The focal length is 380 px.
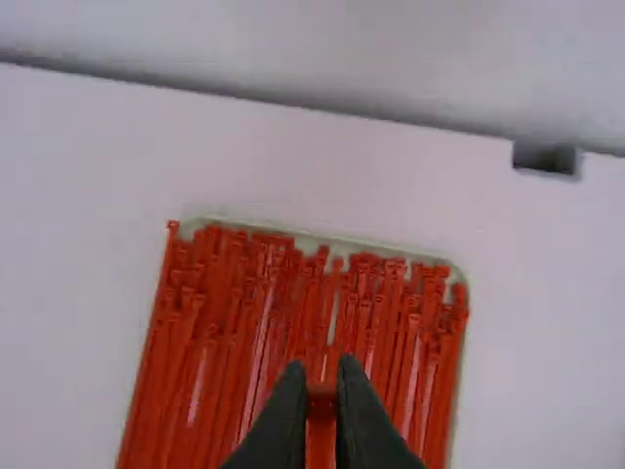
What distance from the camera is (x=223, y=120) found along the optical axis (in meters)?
0.36

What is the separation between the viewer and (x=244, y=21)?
0.29 meters

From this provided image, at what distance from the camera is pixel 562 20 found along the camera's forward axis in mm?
243

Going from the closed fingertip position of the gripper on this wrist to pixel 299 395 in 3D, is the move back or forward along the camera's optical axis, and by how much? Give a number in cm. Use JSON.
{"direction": "back", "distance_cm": 2.2}

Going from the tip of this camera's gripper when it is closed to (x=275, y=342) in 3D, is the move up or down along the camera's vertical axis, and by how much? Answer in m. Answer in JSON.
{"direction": "down", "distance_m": 0.053}

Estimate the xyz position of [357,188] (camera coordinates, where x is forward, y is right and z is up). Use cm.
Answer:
(35.0, 3.4, 4.6)

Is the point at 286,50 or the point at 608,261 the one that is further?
the point at 608,261

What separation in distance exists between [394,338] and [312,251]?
10.1cm

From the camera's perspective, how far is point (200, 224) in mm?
334

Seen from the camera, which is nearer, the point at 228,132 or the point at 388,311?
the point at 388,311

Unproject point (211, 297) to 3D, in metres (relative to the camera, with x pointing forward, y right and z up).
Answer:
(0.321, -0.092, -0.050)

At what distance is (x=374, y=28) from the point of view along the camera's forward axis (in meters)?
0.28

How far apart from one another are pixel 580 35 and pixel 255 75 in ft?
0.84

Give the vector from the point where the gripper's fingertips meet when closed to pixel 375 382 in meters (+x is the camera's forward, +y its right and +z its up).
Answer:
(0.220, 0.045, -0.085)

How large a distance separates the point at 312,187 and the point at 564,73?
0.22 meters

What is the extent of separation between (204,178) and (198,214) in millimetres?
35

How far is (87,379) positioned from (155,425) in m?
0.07

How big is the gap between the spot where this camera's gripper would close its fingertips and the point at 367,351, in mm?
235

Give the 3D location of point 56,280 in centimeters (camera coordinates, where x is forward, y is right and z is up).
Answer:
(32.9, -23.1, -3.7)

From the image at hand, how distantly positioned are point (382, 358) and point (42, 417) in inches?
11.17

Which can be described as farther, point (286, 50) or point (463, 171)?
point (463, 171)

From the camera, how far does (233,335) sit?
1.040ft

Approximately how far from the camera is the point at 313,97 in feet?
1.23

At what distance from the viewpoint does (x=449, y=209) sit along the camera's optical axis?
34.8 centimetres

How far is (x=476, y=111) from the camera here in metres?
0.36
